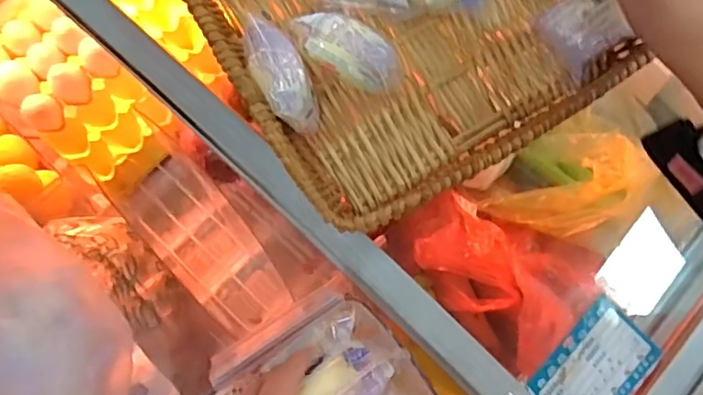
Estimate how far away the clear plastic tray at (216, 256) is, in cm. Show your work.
Endpoints: (148, 175), (271, 320)
Actual size ≈ 24.5 cm
Size in pixels = √((271 - 148)² + (320 - 175)²) = 190 px
Focal length ≈ 600 px
Depth = focal length × actual size / size in pixels = 600 × 24.5 / 190 = 77.4 cm
